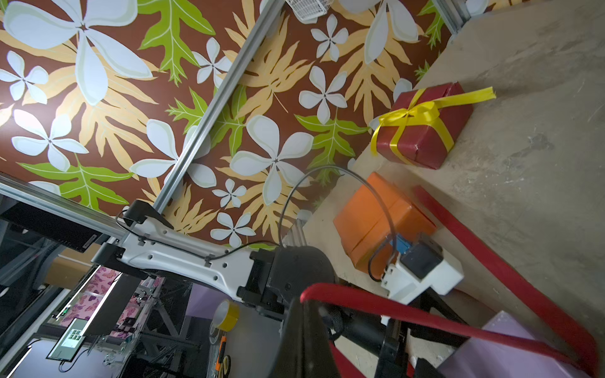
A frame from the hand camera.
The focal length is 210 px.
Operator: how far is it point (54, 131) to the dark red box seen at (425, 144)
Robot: roughly 83.9 cm
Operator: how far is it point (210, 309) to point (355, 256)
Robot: roughly 76.5 cm
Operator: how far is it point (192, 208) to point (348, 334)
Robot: roughly 59.8 cm
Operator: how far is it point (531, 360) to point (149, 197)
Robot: roughly 79.3 cm
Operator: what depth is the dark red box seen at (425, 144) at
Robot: roughly 37.9 cm
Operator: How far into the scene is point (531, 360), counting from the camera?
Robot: roughly 17.0 cm
